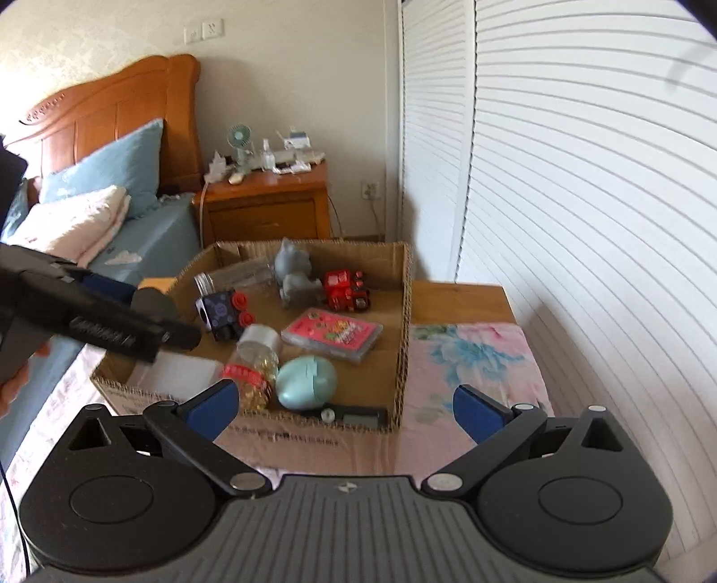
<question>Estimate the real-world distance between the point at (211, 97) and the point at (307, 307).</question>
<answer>I'd say 49.3 inches.</answer>
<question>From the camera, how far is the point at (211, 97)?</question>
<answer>Roughly 43.3 inches from the viewpoint.</answer>
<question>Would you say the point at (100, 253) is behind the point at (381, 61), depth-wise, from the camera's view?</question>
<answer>no</answer>
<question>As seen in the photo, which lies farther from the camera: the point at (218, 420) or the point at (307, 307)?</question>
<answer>That's the point at (307, 307).</answer>
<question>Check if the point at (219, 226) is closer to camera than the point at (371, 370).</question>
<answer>no</answer>
